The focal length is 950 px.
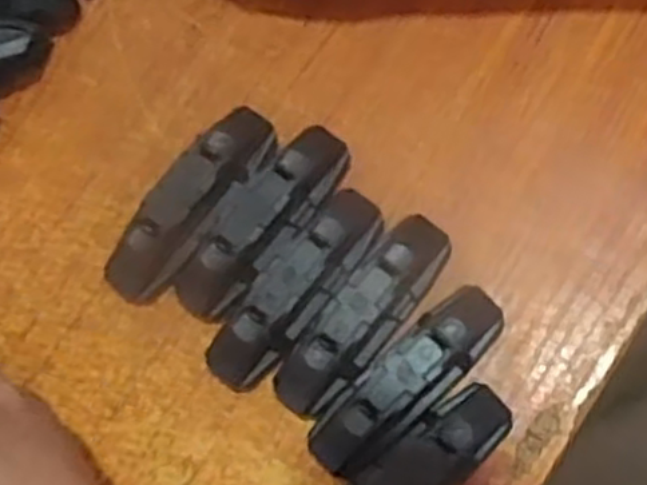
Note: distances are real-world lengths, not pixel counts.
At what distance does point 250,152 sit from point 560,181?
10.5cm

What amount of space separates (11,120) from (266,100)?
9.0cm

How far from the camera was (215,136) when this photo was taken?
32.0 cm

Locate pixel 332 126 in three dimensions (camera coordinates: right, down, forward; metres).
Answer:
(0.004, -0.041, 0.334)

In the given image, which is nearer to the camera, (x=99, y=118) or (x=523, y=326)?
(x=523, y=326)

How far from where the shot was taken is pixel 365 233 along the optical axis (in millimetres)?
315

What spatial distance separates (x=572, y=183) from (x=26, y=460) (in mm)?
185

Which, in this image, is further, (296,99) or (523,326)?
(296,99)

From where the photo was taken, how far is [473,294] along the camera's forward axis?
303mm

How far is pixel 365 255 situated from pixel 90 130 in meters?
0.112

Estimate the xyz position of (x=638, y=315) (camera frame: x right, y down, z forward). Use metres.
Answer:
(0.104, 0.024, 0.302)

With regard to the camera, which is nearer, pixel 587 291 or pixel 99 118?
pixel 587 291

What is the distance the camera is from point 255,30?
0.348 meters

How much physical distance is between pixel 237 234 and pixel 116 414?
2.79 inches

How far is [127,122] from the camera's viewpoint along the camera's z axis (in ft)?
1.135

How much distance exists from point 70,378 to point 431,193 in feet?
0.437

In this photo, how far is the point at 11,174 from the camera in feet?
1.139

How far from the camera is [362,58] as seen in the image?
0.339 m

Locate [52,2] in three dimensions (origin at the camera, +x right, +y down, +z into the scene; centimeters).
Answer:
(-9.3, -8.4, 34.6)

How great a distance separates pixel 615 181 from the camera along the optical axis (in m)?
0.313

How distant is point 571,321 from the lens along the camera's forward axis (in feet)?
1.002
